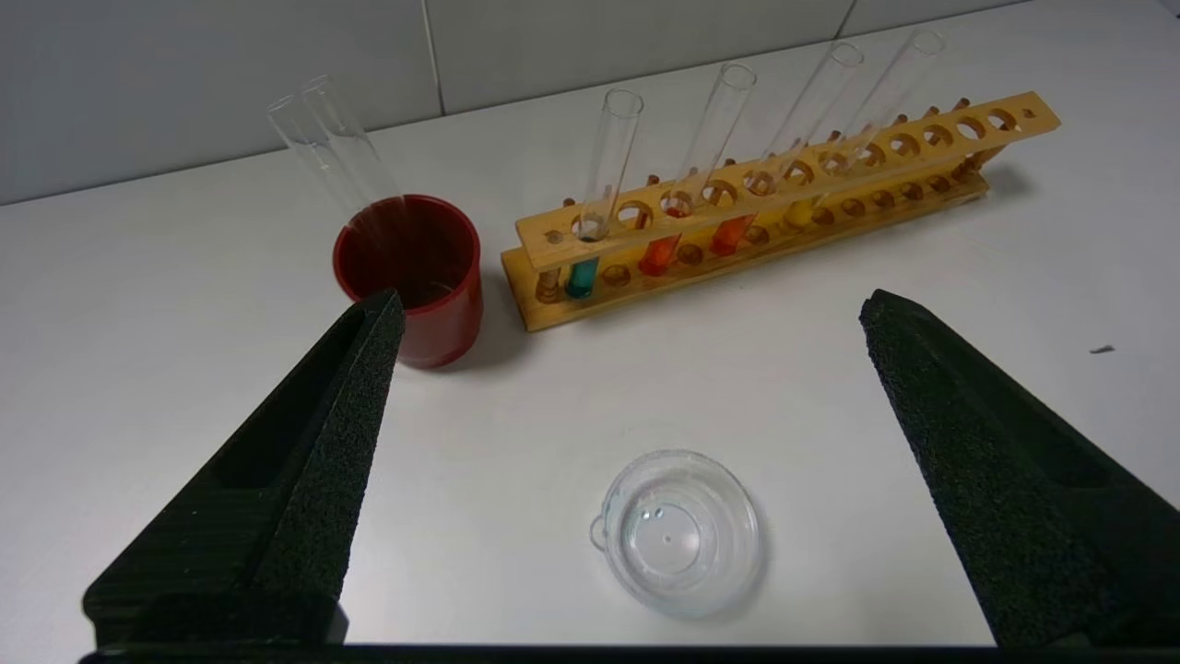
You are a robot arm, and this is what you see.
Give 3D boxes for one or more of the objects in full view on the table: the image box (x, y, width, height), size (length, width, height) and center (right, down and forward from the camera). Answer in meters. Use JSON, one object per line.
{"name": "wooden test tube rack", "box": [502, 91, 558, 241], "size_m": [0.419, 0.062, 0.089], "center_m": [0.146, -0.099, 0.437]}

